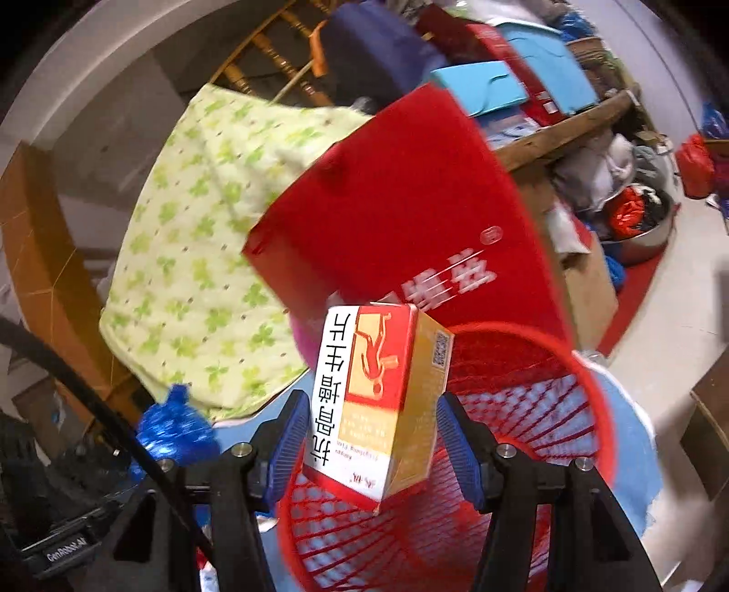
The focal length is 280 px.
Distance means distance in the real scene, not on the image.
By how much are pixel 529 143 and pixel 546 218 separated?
204 millimetres

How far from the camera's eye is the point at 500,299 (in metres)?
0.238

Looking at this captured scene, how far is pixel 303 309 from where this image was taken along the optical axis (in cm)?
35.3

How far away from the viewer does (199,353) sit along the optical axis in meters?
1.004

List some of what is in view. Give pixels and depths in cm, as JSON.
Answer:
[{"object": "basket", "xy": [538, 410], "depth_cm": 19.5}, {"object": "red-and-yellow carton", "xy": [378, 405], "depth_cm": 10.3}]

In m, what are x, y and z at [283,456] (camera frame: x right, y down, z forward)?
(-0.028, 0.045, 0.081)

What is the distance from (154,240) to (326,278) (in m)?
1.192

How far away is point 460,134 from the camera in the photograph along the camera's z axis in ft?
0.556

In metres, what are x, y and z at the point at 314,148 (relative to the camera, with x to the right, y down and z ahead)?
(-0.132, -0.408, 0.565)

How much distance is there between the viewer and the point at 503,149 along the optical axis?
37.9 cm

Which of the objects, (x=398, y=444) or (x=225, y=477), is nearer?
(x=225, y=477)

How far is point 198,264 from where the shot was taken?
1002mm

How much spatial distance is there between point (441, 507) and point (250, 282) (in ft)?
3.442

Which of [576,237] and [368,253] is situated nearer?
[368,253]

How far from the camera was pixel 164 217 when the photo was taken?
944 mm

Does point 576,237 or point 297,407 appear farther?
point 576,237

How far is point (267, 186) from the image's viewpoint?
691mm

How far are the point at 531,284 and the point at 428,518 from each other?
247 mm
